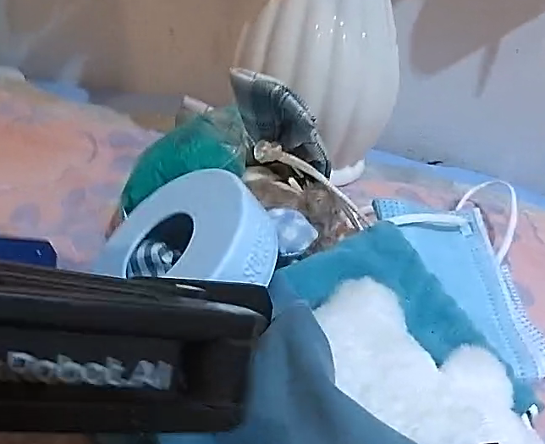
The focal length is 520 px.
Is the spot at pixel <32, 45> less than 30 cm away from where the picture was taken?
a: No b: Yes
a
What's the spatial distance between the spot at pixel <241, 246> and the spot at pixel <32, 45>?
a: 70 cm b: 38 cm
b
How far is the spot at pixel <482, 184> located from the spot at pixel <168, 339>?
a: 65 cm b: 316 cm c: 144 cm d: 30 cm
d
